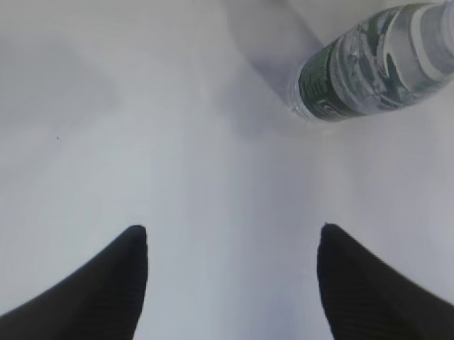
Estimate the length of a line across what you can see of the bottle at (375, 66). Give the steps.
Physical size ≈ 5.2 cm
Edge pixels: (367, 20), (384, 111)
Apparent size = √((384 - 367)² + (111 - 20)²) = 93 px
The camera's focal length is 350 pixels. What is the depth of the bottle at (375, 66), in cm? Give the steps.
Distance = focal length × physical size / apparent size = 350 × 5.2 / 93 = 19.6 cm
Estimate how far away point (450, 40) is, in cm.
15.7
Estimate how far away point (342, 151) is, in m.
0.306
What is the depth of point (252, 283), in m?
0.295
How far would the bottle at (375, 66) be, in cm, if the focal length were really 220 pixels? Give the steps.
Distance = focal length × physical size / apparent size = 220 × 5.2 / 93 = 12.3 cm
